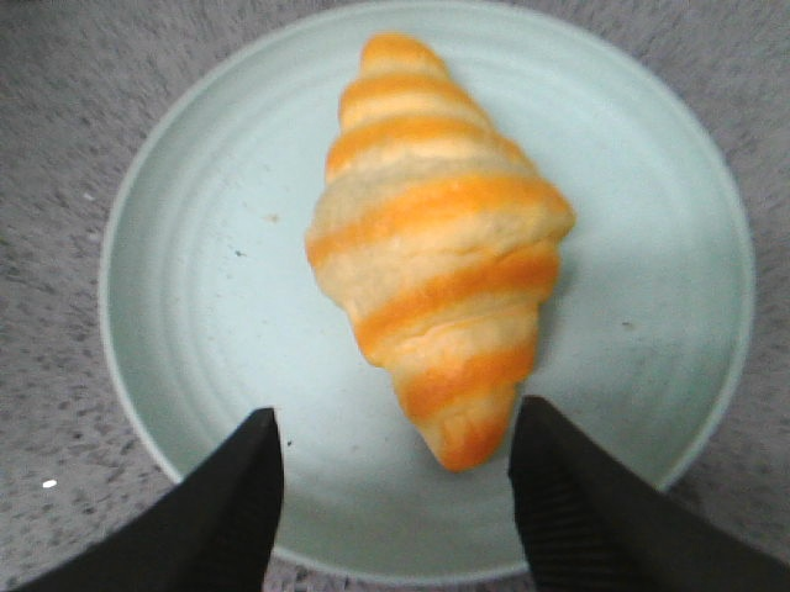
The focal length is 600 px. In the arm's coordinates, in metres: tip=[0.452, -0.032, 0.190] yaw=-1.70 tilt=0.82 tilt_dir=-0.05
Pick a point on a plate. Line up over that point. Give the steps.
Plate: at (220, 327)
Where the gripper would land: (422, 491)
Offset right in the image ≈ -0.068 m
Offset up in the image ≈ 0.058 m
Image right, in the arm's axes = (cos(yaw), sin(yaw)) = (cos(-1.70), sin(-1.70)) = (-0.129, -0.992)
Image up, in the arm's axes = (-sin(yaw), cos(yaw)) = (0.992, -0.129)
Move = offset right · image right + offset up · image up = -0.068 · (-0.129, -0.992) + 0.058 · (0.992, -0.129) = (0.066, 0.060) m
New position = tip + move = (0.452, -0.032) + (0.066, 0.060) = (0.518, 0.028) m
Distance to move = √(0.066² + 0.060²) = 0.089 m
Lined up before moving (within 0.02 m)? 0.089 ≥ 0.02, so no
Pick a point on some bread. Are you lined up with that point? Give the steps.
Bread: at (437, 228)
Where the gripper would land: (422, 491)
Offset right in the image ≈ 0.010 m
Offset up in the image ≈ 0.066 m
Image right, in the arm's axes = (cos(yaw), sin(yaw)) = (cos(-1.70), sin(-1.70)) = (-0.129, -0.992)
Image up, in the arm's axes = (-sin(yaw), cos(yaw)) = (0.992, -0.129)
Move = offset right · image right + offset up · image up = 0.010 · (-0.129, -0.992) + 0.066 · (0.992, -0.129) = (0.064, -0.018) m
New position = tip + move = (0.452, -0.032) + (0.064, -0.018) = (0.516, -0.050) m
Distance to move = √(0.064² + (-0.018)²) = 0.066 m
Lined up (within 0.02 m)? 0.066 ≥ 0.02, so no
